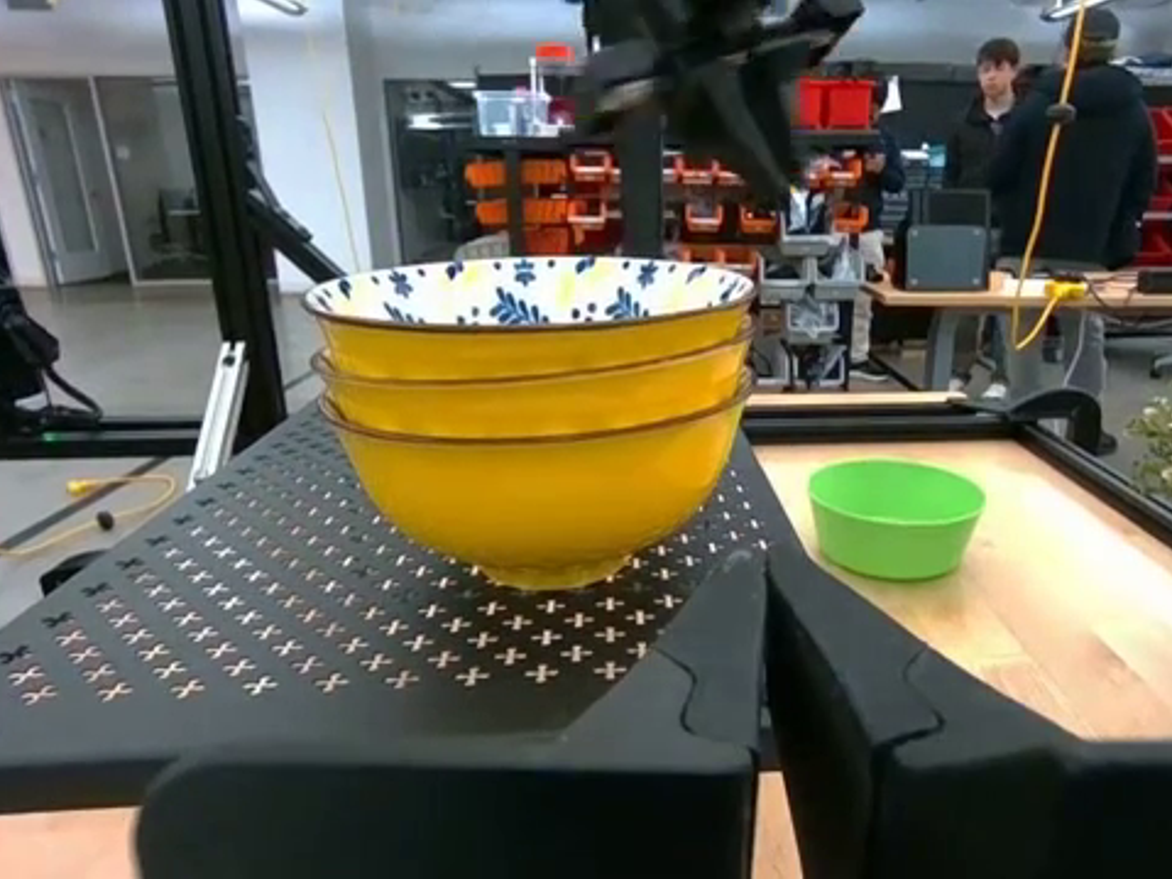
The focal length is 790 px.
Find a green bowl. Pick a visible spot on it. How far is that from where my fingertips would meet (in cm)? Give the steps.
Where the fingertips would meet: at (747, 580), depth ≈ 10.9 cm
Green bowl: at (872, 525), depth ≈ 51.9 cm
Forward = object depth - fingertip depth = 51.9 - 10.9 = 41.0 cm
Right of the fingertips ≈ 12.1 cm
Down from the fingertips ≈ 3.4 cm
Distance = √(forward² + right² + down²) = √(41.0² + 12.1² + 3.4²) = 42.9 cm
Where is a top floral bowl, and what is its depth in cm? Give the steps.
Location: (615, 324)
Opposite edges: (322, 327), (748, 304)
Apparent span = √((748 - 322)² + (327 - 304)²) = 427 px
Actual span ≈ 10.1 cm
Distance = focal length · actual span / apparent span = 790 · 10.1 / 427 = 18.7 cm
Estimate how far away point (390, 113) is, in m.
4.42
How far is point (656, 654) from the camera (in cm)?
7.2
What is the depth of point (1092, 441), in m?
0.82
